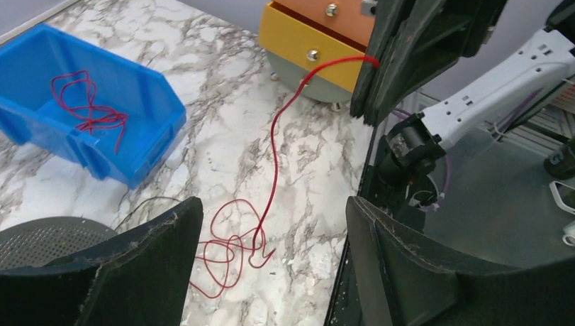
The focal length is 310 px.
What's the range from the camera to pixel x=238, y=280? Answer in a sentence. I'd estimate 0.436 m.
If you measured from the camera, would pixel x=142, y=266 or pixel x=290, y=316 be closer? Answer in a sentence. I'd say pixel x=142, y=266.
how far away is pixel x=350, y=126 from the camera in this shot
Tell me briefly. Somewhere near 0.658 m.
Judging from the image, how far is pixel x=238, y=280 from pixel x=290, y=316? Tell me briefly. ~0.088 m
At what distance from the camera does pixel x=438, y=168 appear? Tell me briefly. Close to 0.646 m.
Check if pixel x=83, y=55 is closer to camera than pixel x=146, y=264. no
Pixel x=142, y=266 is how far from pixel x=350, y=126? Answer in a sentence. My estimate is 0.609 m.
